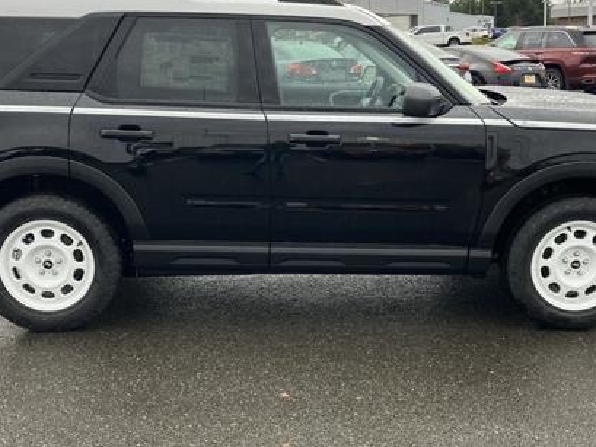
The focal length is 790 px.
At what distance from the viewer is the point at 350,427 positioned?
345cm

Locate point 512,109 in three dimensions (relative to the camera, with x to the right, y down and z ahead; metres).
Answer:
(1.21, -0.64, 4.43)

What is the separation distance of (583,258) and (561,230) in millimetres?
219

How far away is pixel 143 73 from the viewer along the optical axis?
4333 mm

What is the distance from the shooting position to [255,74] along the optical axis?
4332mm

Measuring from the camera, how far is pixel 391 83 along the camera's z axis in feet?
14.3

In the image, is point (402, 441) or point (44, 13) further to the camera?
point (44, 13)

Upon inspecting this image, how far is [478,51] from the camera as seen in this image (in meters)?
15.7

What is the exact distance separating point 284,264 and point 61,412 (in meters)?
1.46

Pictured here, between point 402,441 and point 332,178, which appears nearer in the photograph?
point 402,441

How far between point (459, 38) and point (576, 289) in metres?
47.5

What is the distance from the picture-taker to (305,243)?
14.5 ft

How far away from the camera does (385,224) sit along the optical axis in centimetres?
438

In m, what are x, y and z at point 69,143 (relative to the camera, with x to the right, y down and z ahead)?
(-1.24, -0.44, 4.27)

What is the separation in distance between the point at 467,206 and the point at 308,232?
2.93 ft

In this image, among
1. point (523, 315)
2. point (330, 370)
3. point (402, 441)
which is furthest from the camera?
point (523, 315)

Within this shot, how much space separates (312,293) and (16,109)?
2197 mm

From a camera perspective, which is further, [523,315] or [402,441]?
[523,315]

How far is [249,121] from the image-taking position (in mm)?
4265

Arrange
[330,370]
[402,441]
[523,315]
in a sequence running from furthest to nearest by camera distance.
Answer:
1. [523,315]
2. [330,370]
3. [402,441]

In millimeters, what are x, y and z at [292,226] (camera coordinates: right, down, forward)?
(-32, 16, 4389)

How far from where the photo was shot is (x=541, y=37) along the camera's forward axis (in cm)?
1917

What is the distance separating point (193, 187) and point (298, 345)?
105 cm
